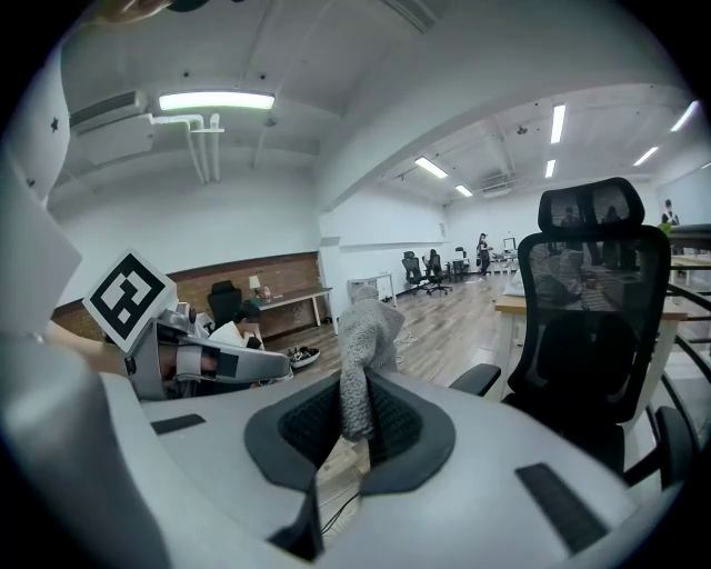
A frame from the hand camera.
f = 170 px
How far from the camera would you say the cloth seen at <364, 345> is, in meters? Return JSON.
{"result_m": 0.103}
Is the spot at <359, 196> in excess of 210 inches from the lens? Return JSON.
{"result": false}
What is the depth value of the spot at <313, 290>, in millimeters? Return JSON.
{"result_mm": 2563}
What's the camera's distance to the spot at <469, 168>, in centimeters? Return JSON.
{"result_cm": 358.5}
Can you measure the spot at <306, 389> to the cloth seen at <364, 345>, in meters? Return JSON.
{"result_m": 0.044}
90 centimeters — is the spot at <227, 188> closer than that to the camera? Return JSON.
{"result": false}
